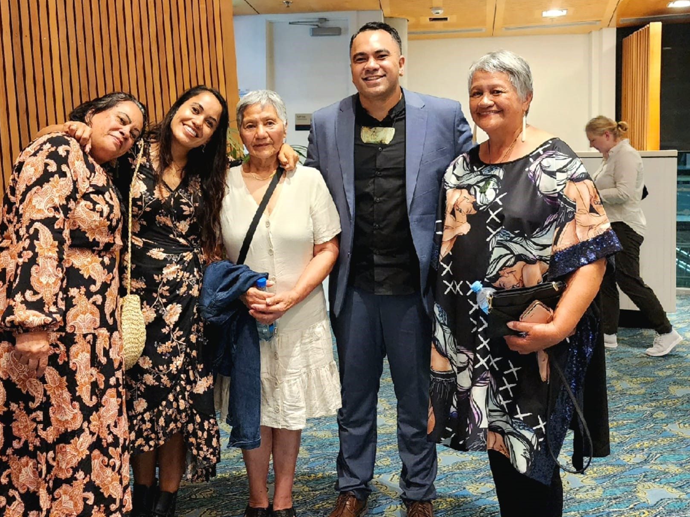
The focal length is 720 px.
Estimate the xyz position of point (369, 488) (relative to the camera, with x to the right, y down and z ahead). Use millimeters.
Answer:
(95, 910, 2858)

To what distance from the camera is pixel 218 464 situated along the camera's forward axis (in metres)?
3.48

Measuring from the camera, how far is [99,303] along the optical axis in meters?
2.16

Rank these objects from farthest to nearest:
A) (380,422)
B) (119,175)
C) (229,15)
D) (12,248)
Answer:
(229,15) → (380,422) → (119,175) → (12,248)

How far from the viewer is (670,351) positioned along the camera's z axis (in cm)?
557

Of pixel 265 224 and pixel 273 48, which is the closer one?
pixel 265 224

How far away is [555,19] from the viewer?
28.2ft

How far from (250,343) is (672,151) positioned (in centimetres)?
483

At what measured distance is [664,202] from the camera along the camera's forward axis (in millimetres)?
6225

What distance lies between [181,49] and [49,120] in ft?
3.53

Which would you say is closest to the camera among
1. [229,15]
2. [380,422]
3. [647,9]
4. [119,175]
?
[119,175]

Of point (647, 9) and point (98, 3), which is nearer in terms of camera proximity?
point (98, 3)

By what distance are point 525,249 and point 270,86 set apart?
703 cm

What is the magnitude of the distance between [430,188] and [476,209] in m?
0.47

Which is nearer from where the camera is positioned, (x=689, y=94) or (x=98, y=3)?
(x=98, y=3)

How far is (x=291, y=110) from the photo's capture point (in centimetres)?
862

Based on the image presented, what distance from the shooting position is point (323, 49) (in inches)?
333

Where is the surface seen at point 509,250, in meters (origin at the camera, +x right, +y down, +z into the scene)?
(0.47, -0.02, 2.08)

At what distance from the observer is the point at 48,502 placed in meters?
2.09

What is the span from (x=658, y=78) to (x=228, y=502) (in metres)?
6.82

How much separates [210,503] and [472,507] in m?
1.11

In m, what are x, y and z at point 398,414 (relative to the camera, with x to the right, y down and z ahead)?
(0.20, 0.60, 2.76)

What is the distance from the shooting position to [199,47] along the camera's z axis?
506 cm
